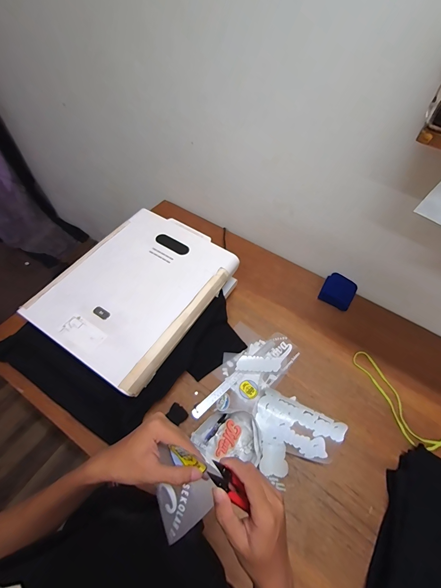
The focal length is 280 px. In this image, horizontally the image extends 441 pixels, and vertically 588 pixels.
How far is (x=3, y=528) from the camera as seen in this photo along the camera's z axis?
1.087 ft

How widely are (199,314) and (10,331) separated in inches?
22.25

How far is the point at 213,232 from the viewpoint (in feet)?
3.800

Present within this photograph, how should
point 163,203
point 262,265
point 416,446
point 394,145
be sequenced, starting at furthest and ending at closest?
point 163,203
point 262,265
point 394,145
point 416,446

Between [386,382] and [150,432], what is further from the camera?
[386,382]

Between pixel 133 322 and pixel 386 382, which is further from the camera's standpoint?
pixel 386 382

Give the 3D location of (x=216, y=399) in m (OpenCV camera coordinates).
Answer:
(-0.013, 0.302, 0.795)

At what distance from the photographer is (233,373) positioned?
2.756ft

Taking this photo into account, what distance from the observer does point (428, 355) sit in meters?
0.868

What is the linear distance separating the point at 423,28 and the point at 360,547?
1.283 m

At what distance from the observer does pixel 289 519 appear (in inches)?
25.86

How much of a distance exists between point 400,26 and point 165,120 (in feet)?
3.692

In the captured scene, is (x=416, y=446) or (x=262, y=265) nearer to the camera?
(x=416, y=446)

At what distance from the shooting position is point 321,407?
808 mm

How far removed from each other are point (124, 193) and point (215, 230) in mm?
941

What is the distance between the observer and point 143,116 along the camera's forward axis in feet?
4.944

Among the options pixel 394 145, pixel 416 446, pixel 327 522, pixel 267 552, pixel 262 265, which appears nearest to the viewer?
pixel 267 552

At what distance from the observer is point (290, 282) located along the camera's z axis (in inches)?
41.74

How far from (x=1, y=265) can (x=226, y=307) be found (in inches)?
39.30

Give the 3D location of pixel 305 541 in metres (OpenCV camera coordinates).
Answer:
(0.197, 0.571, 0.639)

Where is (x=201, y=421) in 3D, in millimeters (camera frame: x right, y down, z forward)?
(-52, 346, 753)

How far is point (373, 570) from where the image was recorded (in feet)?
2.003

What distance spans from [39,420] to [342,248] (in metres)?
1.629
